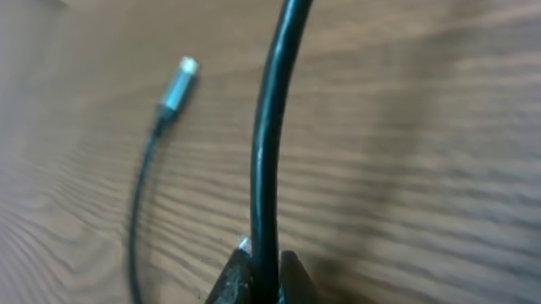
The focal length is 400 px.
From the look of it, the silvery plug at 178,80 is twenty centimetres from the camera.
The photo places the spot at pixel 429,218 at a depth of nine centimetres.
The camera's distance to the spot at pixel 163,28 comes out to twenty-five centimetres.
